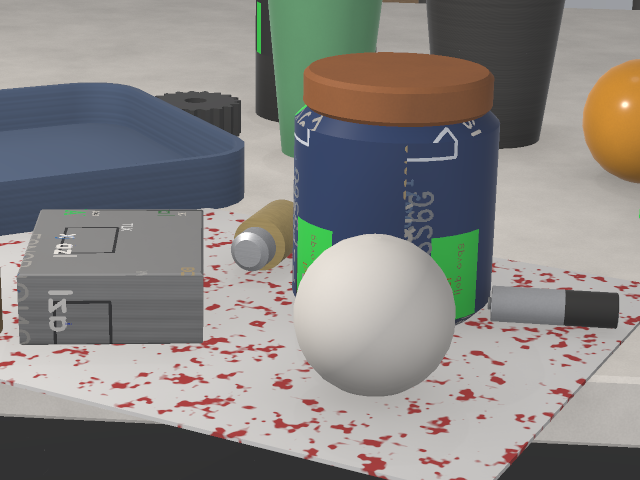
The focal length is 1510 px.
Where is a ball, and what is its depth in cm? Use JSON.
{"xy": [374, 315], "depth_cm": 50.0}
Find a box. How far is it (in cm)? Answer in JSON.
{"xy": [113, 278], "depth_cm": 56.6}
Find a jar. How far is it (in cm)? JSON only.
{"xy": [399, 162], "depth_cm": 56.3}
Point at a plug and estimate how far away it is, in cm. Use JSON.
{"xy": [264, 237], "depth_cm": 64.5}
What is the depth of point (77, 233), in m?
0.612
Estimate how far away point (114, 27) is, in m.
1.249
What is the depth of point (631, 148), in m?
0.784
